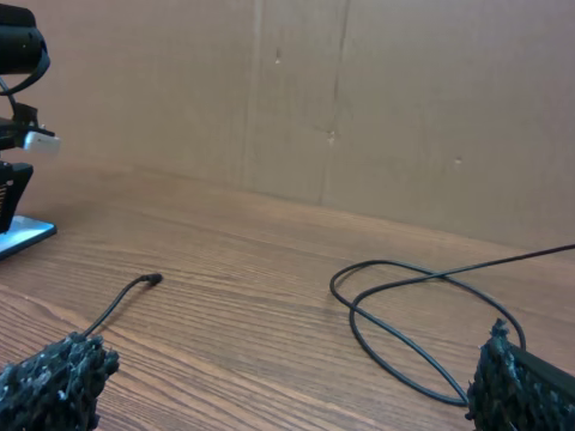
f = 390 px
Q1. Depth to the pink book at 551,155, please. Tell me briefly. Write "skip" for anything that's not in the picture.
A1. skip

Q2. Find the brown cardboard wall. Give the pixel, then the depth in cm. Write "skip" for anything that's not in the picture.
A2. 393,108, 57.1 cm

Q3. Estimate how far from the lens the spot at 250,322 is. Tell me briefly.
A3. It's roughly 38.4 cm from the lens.

